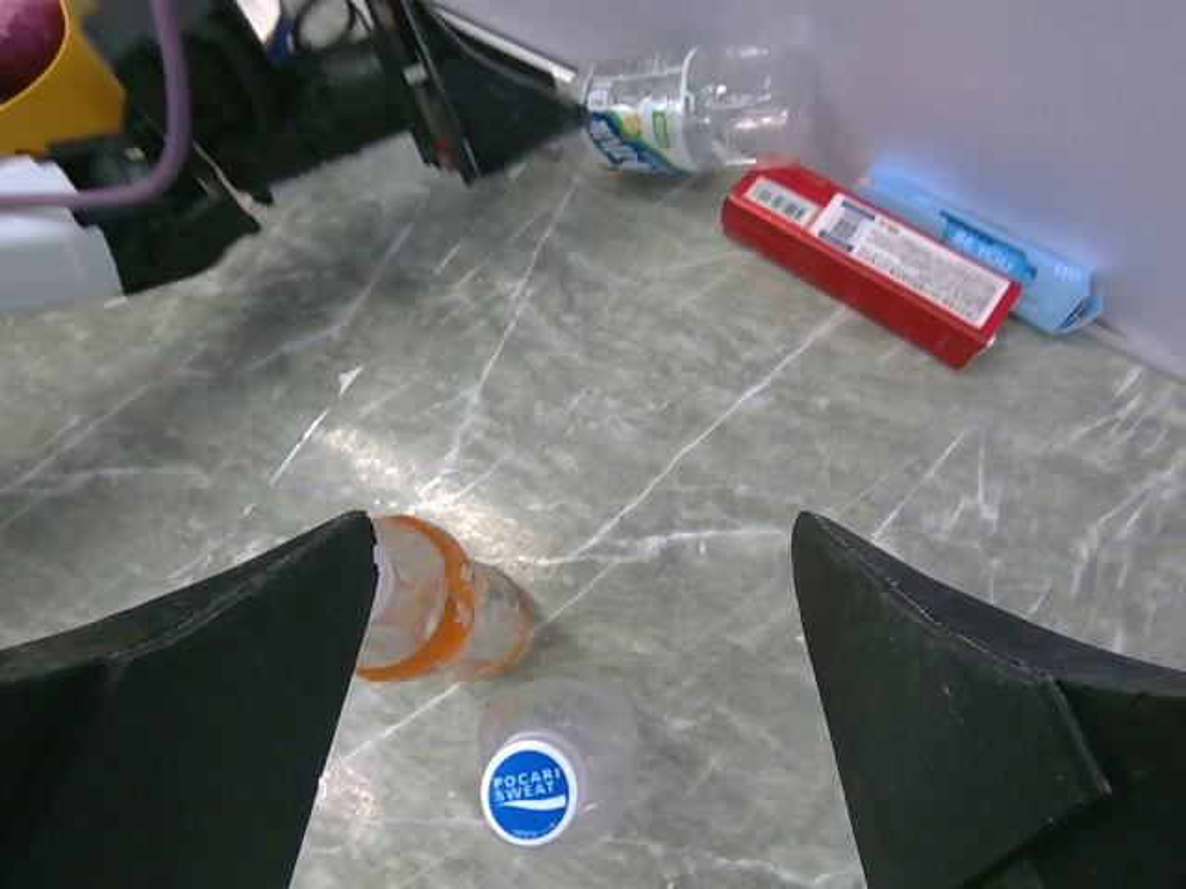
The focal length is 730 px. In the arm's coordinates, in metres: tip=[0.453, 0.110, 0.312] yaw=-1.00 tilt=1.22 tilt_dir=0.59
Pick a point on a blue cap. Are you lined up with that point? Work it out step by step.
Blue cap: at (529, 782)
Spot straight below the gripper: (627, 643)
Offset right in the picture ≈ -0.023 m
Offset up in the picture ≈ -0.056 m
Picture right, in the arm's axes = (cos(yaw), sin(yaw)) = (cos(-1.00), sin(-1.00)) = (0.540, -0.841)
Picture up, in the arm's axes = (-sin(yaw), cos(yaw)) = (0.841, 0.540)
Move = offset right × picture right + offset up × picture up = -0.023 × (0.540, -0.841) + (-0.056) × (0.841, 0.540) = (-0.060, -0.011) m
New position = tip + move = (0.453, 0.110) + (-0.060, -0.011) = (0.393, 0.099) m
Distance to move = √((-0.060)² + (-0.011)²) = 0.061 m
Lined up (within 0.02 m)? 0.061 ≥ 0.02, so no
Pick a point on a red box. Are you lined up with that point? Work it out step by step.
Red box: at (871, 260)
Spot straight below the gripper: (627, 643)
Offset right in the picture ≈ 0.155 m
Offset up in the picture ≈ 0.228 m
Picture right, in the arm's axes = (cos(yaw), sin(yaw)) = (cos(-1.00), sin(-1.00)) = (0.540, -0.841)
Picture up, in the arm's axes = (-sin(yaw), cos(yaw)) = (0.841, 0.540)
Move = offset right × picture right + offset up × picture up = 0.155 × (0.540, -0.841) + 0.228 × (0.841, 0.540) = (0.275, -0.007) m
New position = tip + move = (0.453, 0.110) + (0.275, -0.007) = (0.728, 0.103) m
Distance to move = √(0.275² + (-0.007)²) = 0.275 m
Lined up (within 0.02 m)? 0.275 ≥ 0.02, so no
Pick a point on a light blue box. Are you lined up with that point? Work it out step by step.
Light blue box: at (1060, 300)
Spot straight below the gripper: (627, 643)
Offset right in the picture ≈ 0.274 m
Offset up in the picture ≈ 0.207 m
Picture right, in the arm's axes = (cos(yaw), sin(yaw)) = (cos(-1.00), sin(-1.00)) = (0.540, -0.841)
Picture up, in the arm's axes = (-sin(yaw), cos(yaw)) = (0.841, 0.540)
Move = offset right × picture right + offset up × picture up = 0.274 × (0.540, -0.841) + 0.207 × (0.841, 0.540) = (0.322, -0.119) m
New position = tip + move = (0.453, 0.110) + (0.322, -0.119) = (0.775, -0.009) m
Distance to move = √(0.322² + (-0.119)²) = 0.343 m
Lined up (within 0.02 m)? 0.343 ≥ 0.02, so no
